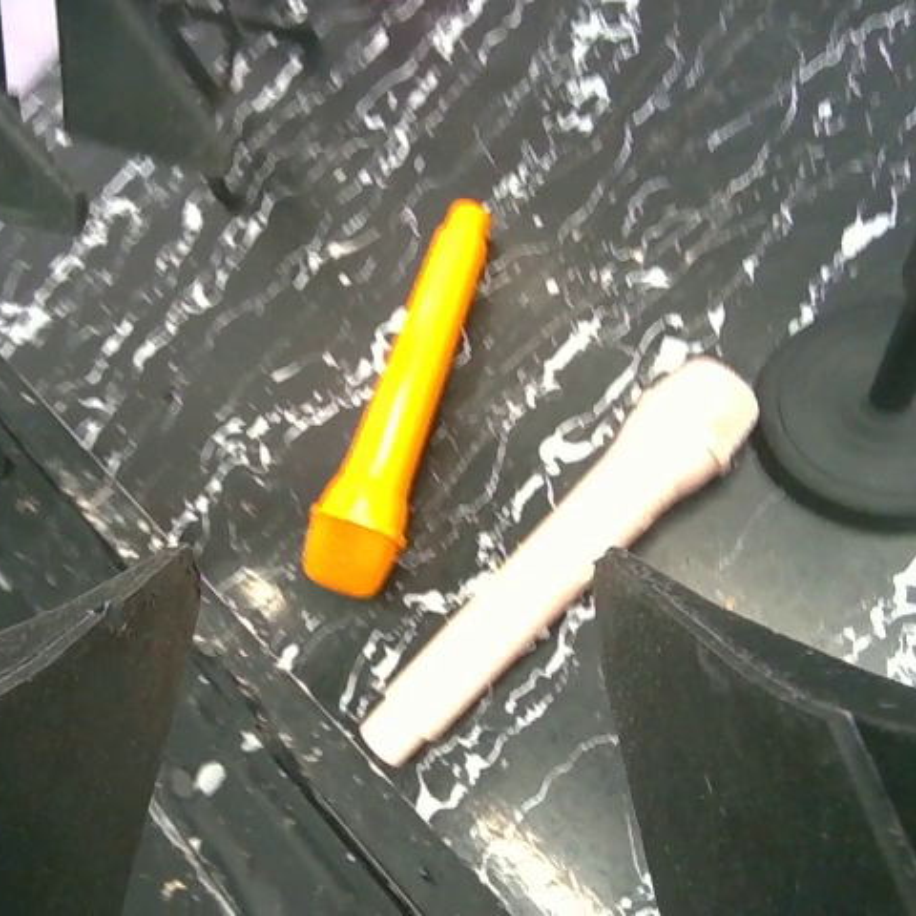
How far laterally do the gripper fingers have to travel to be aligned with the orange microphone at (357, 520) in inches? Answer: 0.7 in left
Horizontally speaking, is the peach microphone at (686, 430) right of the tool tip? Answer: yes
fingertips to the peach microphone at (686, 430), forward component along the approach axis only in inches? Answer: approximately 5.5 in
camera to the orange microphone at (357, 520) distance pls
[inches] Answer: approximately 14.2 in
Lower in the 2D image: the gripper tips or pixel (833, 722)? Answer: pixel (833, 722)
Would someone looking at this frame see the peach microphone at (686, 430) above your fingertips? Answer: yes
